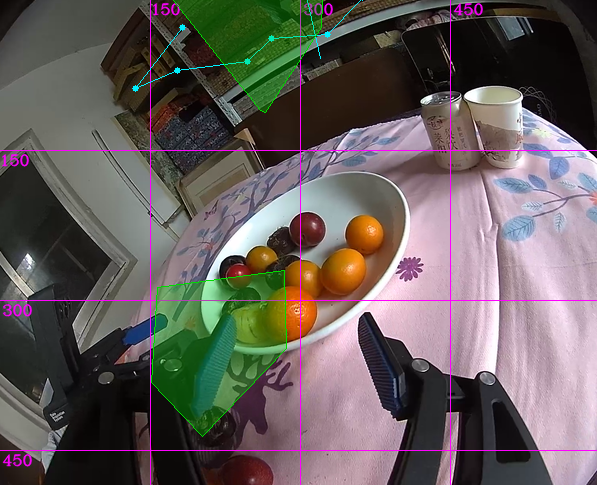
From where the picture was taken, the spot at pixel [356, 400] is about 142 millimeters away.
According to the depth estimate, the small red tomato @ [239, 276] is 258 millimeters from the camera.
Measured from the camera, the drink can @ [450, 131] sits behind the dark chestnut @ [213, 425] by 61 millimeters.
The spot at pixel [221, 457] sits 146 millimeters from the camera.
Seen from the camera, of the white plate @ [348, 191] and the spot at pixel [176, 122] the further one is the spot at pixel [176, 122].
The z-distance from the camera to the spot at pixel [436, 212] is 224 millimeters.
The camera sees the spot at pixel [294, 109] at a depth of 1030 millimeters.
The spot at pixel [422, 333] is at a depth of 151 millimeters.
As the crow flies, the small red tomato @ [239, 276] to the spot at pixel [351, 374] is 155 millimeters.
